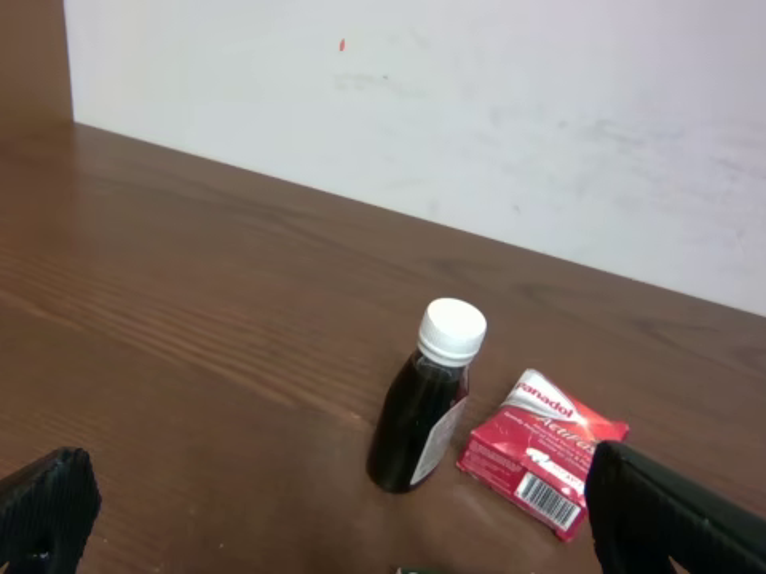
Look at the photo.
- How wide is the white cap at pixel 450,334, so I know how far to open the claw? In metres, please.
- Probably around 0.029m.
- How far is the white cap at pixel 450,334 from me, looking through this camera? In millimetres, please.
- Roughly 239mm from the viewpoint.
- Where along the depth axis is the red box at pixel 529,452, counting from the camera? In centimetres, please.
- 28.6cm, roughly.
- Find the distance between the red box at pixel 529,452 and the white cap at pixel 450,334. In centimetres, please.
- Close to 10.0cm.
